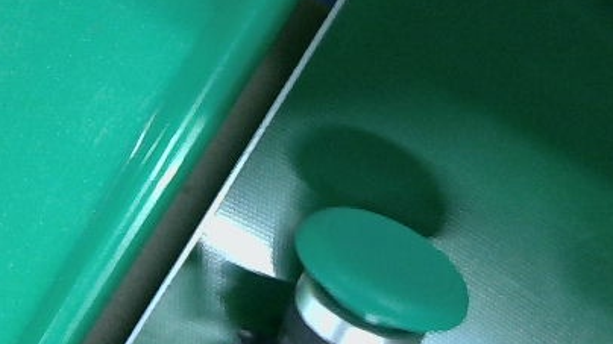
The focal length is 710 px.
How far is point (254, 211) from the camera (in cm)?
16.1
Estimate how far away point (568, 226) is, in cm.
16.1
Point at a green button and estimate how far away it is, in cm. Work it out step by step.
Position in the image: (381, 270)
Edges: (302, 223), (462, 319)
Span in pixels = √((462 − 302)² + (319 − 223)²) = 187 px
Actual span ≈ 3.9 cm
Distance from the camera = focal length × actual span / span in pixels = 710 × 3.9 / 187 = 14.8 cm
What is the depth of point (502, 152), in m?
0.158
